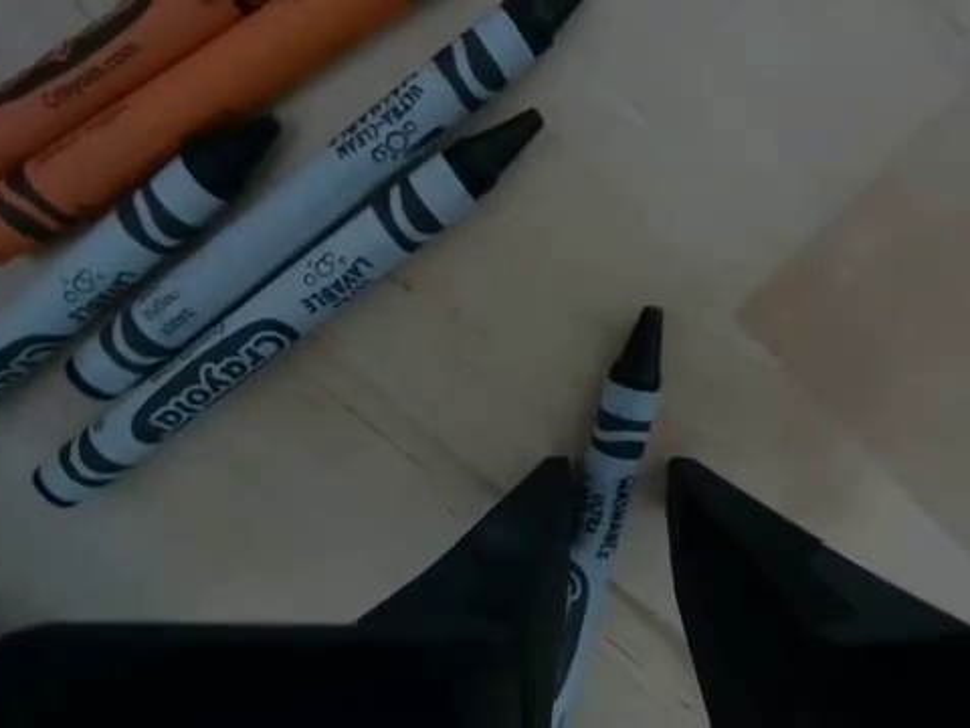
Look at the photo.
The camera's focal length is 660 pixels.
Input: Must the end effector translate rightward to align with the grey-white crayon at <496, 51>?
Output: no
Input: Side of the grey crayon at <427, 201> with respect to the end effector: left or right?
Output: left
